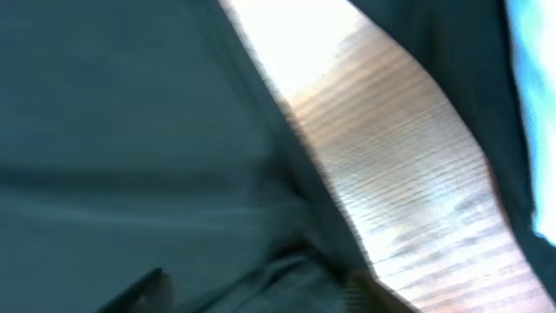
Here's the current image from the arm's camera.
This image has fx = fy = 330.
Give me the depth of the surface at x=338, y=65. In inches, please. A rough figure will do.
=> 6 in
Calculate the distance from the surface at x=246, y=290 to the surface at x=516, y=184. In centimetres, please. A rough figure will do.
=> 16 cm
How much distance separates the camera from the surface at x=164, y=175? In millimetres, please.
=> 189 mm
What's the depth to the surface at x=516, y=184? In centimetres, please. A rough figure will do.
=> 15 cm
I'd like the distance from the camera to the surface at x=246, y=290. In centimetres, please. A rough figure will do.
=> 21 cm
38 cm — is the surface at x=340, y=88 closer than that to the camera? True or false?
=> True
